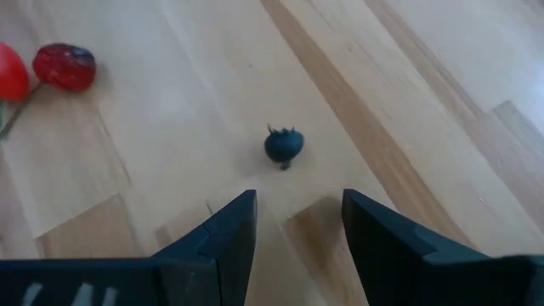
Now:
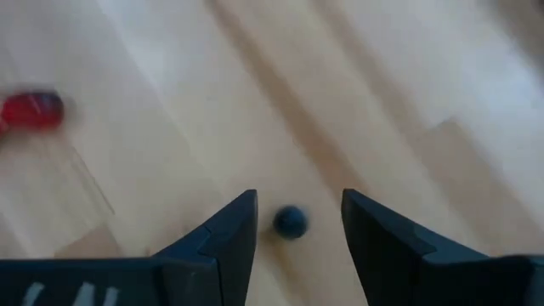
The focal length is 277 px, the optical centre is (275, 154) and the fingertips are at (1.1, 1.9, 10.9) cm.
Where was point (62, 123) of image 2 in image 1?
[92, 87]
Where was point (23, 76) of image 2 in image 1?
[60, 39]
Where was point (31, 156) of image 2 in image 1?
[55, 117]
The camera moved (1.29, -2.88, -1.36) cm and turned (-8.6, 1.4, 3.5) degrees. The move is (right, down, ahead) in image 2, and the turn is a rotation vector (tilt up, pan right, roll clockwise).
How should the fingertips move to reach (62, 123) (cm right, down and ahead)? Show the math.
Match in image 1: (92, 87)
Lens distortion: small
Without the rotation = (92, 87) rotated by (8.6, -1.4, -3.5) degrees = (68, 52)
Parallax in y = 52 - 123 = -71 px
Pixels from centre = 52 - 154 = -102 px
Depth = (focal length × move down - pixels from centre × move ahead) / parallax = (277 × (-2.88) - (-102) × (-1.36)) / (-71) = (-797.76 - 138.72) / (-71) = -936.48 / (-71) = 13.2 cm
Right of the camera ≈ -10.3 cm
Down from the camera ≈ -1.5 cm
Offset = (right, down, depth) - fingertips = (-10.3, -1.5, 13.2) - (1.1, 1.9, 10.9) = (-11.4, -3.4, 2.3) cm
Between the fingers? no
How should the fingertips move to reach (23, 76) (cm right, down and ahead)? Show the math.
Match in image 1: (60, 39)
Lens distortion: small
Without the rotation = (60, 39) rotated by (8.6, -1.4, -3.5) degrees = (23, -1)
Parallax in y = -1 - 76 = -77 px
Pixels from centre = -1 - 154 = -155 px
Depth = (focal length × move down - pixels from centre × move ahead) / parallax = (277 × (-2.88) - (-155) × (-1.36)) / (-77) = (-797.76 - 210.8) / (-77) = -1008.56 / (-77) = 13.1 cm
Right of the camera ≈ -12.1 cm
Down from the camera ≈ -3.8 cm
Offset = (right, down, depth) - fingertips = (-12.1, -3.8, 13.1) - (1.1, 1.9, 10.9) = (-13.2, -5.7, 2.2) cm
Between the fingers? no
